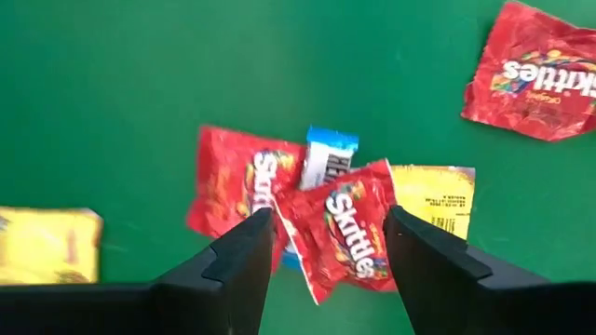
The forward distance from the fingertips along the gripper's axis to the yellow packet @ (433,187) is three inches.
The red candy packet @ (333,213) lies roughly three inches from the fingertips.
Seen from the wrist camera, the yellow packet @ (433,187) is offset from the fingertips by three inches to the right.
